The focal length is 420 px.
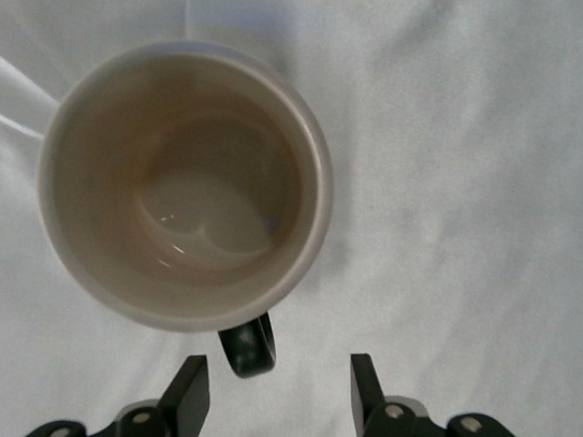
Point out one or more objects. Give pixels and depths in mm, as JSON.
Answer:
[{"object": "mug", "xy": [185, 186], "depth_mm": 214}]

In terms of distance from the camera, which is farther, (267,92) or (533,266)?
(533,266)

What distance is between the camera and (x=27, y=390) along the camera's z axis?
220mm

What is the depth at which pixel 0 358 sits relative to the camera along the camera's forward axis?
21.8 centimetres

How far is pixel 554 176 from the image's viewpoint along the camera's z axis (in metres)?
0.235

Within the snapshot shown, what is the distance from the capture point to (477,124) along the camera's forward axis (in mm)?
230

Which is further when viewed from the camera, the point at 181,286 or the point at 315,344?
the point at 315,344

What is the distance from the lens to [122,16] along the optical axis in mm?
212

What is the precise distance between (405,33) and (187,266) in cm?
16.9

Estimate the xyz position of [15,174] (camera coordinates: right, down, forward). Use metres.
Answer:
(-0.139, -0.022, 0.213)

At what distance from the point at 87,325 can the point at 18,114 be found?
11.3cm

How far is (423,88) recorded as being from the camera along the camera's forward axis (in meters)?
0.226

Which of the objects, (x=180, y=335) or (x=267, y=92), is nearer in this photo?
(x=267, y=92)

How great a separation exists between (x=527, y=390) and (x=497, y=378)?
2.1 cm

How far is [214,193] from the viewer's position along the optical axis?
0.708ft

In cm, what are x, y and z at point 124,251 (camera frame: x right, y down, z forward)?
(-6.8, 1.4, 17.0)

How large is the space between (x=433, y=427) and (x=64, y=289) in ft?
0.623

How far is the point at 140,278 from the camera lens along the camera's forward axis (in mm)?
160
